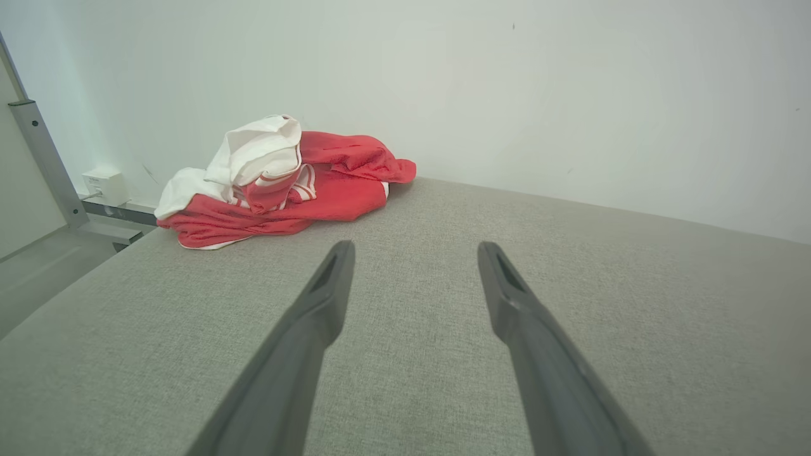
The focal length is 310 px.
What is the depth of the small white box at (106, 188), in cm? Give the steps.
Actual span ≈ 11.1 cm
Endpoints: (100, 167), (112, 205)
Apparent span = √((112 − 100)² + (205 − 167)²) = 40 px
Depth = focal length × actual span / apparent span = 310 × 11.1 / 40 = 86.0 cm
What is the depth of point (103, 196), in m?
0.832
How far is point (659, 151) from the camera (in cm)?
60.5
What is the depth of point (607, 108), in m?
0.585
